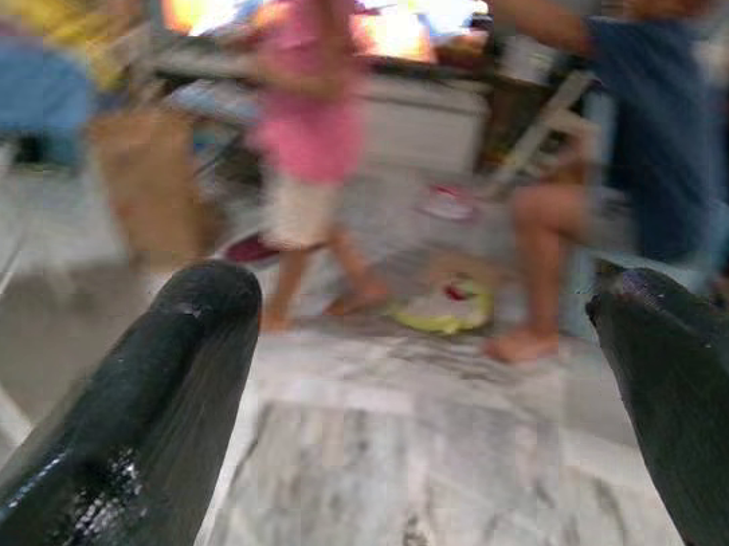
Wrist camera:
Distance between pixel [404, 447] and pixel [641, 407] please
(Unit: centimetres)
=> distance from pixel [404, 447] to pixel [641, 407] is roughly 104.1 cm
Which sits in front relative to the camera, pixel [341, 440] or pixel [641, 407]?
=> Comparing pixel [341, 440] with pixel [641, 407], the nearer to the camera is pixel [641, 407].
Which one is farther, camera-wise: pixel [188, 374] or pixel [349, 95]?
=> For pixel [188, 374] versus pixel [349, 95], the deeper object is pixel [349, 95].
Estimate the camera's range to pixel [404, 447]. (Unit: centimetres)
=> Along the camera's viewing axis, pixel [404, 447] is 107.7 cm out.
